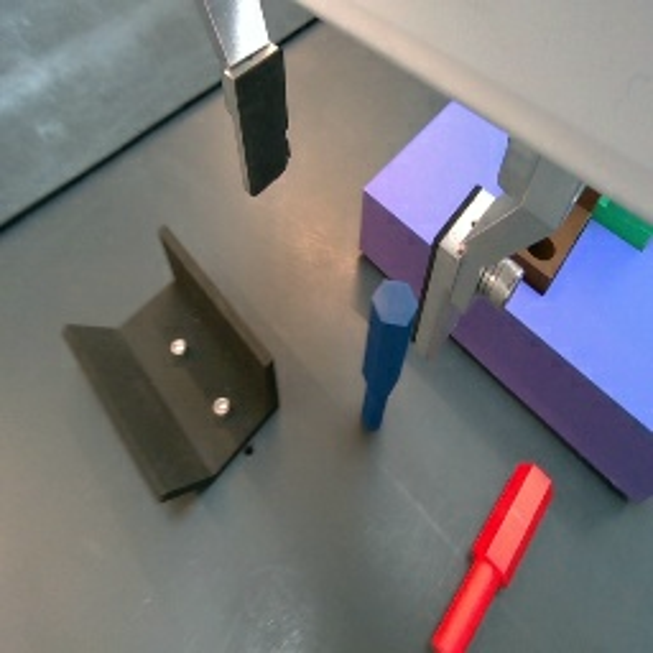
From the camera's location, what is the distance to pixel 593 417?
236 millimetres

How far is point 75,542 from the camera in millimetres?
241

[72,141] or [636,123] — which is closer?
[636,123]

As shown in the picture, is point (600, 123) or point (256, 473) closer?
point (600, 123)

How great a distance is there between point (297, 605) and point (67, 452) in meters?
0.170

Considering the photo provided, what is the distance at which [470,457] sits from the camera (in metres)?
0.262

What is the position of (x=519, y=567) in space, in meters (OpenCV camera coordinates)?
(0.118, 0.107, 0.234)

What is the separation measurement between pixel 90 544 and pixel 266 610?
0.112m

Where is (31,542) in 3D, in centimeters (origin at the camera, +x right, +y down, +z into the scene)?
(-17.5, 9.9, 24.1)

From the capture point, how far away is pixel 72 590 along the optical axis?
0.753ft

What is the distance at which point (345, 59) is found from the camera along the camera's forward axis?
1.527 feet

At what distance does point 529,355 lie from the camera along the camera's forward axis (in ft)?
0.823

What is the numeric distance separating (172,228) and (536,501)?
12.50 inches

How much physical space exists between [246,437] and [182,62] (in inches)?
12.67

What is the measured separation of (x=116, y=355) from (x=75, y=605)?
11.6 cm

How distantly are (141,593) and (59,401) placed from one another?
123 millimetres

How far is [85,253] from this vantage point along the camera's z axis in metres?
0.339

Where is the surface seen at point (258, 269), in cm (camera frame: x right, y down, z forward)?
(-5.0, -3.6, 33.1)

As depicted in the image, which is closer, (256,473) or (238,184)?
(256,473)

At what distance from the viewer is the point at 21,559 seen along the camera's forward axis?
23.7 centimetres

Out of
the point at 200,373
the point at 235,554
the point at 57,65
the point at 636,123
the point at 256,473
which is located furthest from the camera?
the point at 57,65

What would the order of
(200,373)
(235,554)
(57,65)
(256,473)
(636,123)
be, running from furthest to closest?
(57,65), (200,373), (256,473), (235,554), (636,123)

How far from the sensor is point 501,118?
2.62 inches
